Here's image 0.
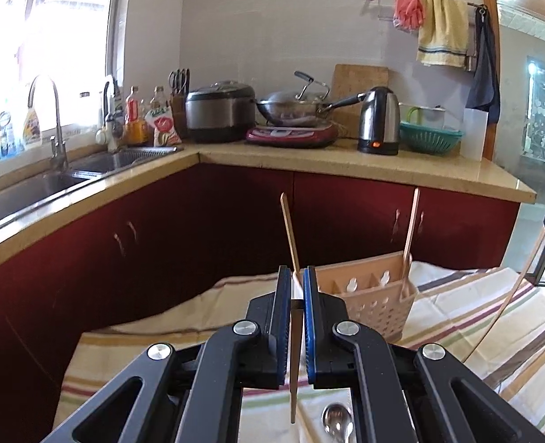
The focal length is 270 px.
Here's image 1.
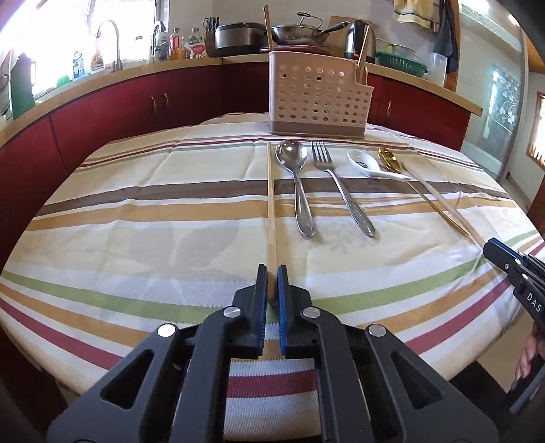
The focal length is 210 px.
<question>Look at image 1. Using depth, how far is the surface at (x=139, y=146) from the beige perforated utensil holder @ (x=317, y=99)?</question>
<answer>about 32.6 cm</answer>
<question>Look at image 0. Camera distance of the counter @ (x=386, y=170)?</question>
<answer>about 69.5 cm</answer>
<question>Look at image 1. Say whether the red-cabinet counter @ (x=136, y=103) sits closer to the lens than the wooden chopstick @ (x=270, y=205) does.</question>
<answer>no</answer>
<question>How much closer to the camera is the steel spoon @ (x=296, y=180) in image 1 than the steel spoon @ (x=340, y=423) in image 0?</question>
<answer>5.4 cm</answer>
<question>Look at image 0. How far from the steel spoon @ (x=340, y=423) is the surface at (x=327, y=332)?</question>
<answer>about 29.6 cm</answer>
